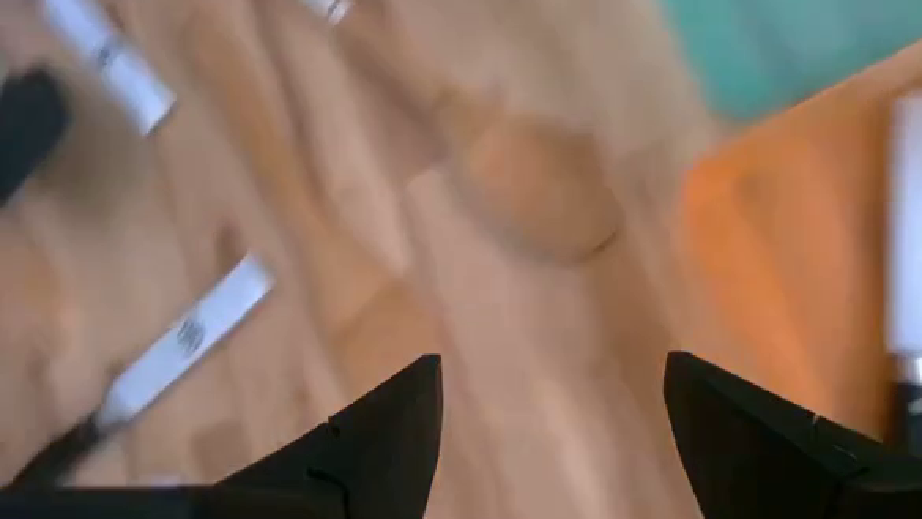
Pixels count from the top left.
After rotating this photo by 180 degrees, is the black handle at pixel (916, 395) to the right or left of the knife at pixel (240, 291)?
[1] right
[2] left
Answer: 2
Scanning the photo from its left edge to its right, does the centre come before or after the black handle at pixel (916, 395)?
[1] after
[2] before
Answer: 2
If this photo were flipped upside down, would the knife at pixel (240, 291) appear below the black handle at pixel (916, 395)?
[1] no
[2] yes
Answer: 2
